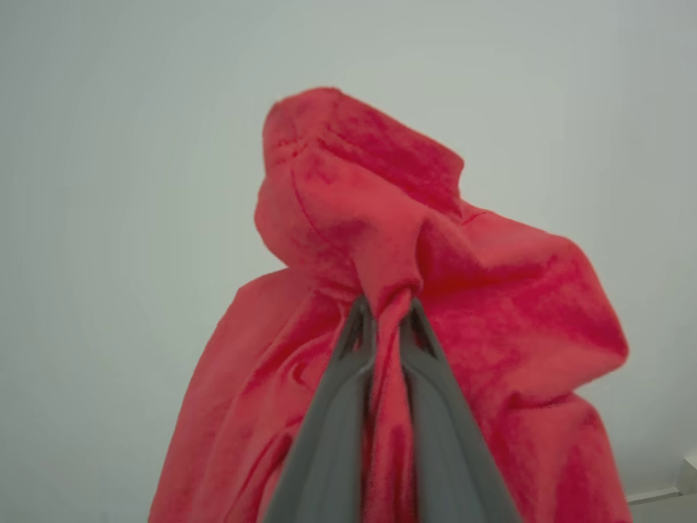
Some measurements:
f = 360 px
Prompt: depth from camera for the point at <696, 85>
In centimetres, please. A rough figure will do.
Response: about 41cm

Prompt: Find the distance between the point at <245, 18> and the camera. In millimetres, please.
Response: about 406mm

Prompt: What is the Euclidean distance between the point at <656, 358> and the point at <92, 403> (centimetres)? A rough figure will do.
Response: about 91cm

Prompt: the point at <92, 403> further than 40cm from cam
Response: yep

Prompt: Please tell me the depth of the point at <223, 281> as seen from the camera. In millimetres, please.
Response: about 514mm

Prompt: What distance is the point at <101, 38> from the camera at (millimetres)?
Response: about 412mm

